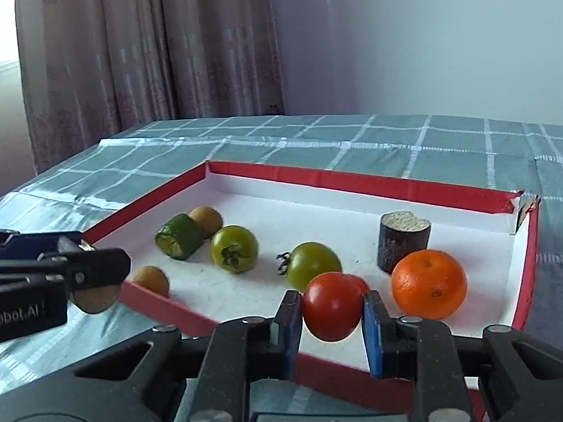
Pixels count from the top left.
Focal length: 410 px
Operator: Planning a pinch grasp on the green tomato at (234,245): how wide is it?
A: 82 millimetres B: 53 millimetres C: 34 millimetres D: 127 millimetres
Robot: C: 34 millimetres
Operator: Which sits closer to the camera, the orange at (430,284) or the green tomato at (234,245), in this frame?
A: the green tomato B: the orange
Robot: B: the orange
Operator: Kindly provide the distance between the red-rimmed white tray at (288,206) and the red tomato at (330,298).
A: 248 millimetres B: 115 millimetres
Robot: A: 248 millimetres
